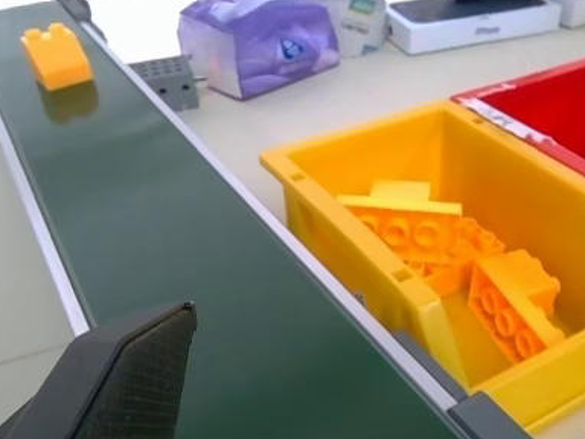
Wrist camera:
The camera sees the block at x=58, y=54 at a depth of 43 cm.
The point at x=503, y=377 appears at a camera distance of 21 cm.
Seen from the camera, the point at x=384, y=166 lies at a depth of 34 cm.
